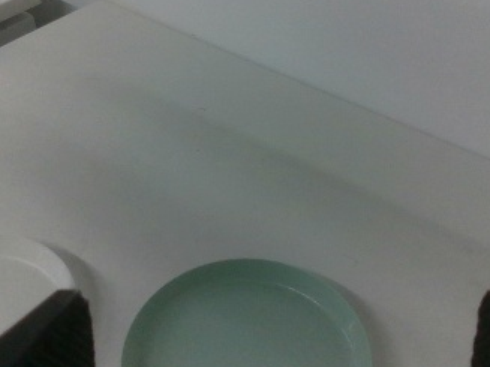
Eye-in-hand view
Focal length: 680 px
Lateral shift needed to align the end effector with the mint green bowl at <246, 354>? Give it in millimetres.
Left: 12 mm

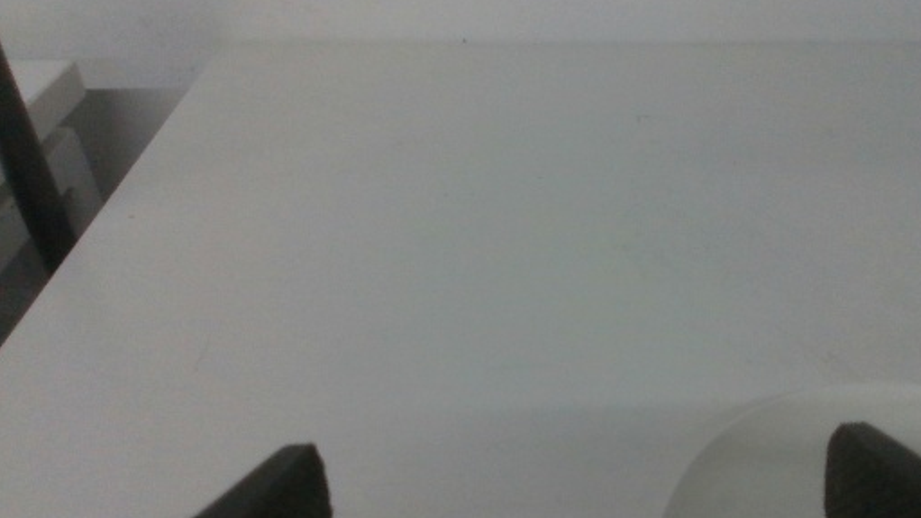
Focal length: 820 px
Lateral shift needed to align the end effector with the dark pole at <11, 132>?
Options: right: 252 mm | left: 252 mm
left: 252 mm

